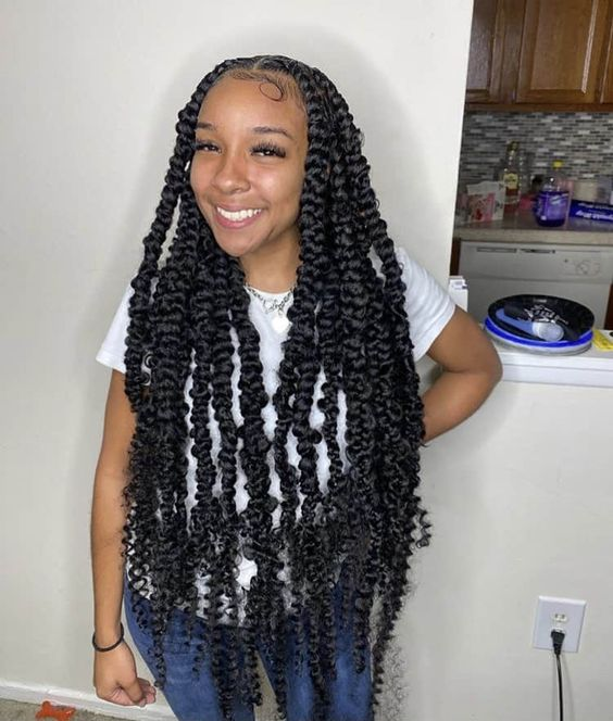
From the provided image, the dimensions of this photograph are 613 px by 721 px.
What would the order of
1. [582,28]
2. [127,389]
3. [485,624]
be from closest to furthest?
[127,389] < [485,624] < [582,28]

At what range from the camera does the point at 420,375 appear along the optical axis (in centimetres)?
107

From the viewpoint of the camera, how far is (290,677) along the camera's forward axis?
1.00 metres

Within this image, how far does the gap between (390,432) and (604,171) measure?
2.47 meters

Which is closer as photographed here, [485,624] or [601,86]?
[485,624]

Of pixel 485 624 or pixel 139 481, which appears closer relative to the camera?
pixel 139 481

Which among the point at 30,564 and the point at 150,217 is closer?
the point at 150,217

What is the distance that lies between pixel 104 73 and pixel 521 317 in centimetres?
73

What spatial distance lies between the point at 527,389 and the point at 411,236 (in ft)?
1.00

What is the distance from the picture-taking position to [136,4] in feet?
3.00

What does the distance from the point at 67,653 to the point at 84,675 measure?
7 cm

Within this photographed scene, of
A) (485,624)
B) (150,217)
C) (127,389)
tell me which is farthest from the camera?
(485,624)

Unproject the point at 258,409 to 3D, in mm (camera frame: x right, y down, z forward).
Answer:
(-59, 60, 812)

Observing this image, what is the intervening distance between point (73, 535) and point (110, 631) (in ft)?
1.31

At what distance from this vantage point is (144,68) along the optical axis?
0.94 meters

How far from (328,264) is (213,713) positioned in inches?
27.6

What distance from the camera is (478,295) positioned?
8.50 feet

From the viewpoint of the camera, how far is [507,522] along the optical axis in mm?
1148

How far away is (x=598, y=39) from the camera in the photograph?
2.48 m

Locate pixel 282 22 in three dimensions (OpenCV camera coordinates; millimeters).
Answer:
(-33, -456, 896)

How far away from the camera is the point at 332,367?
0.81 meters

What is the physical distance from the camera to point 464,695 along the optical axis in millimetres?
1307

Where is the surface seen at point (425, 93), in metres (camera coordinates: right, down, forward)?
(0.16, -0.36, 0.91)
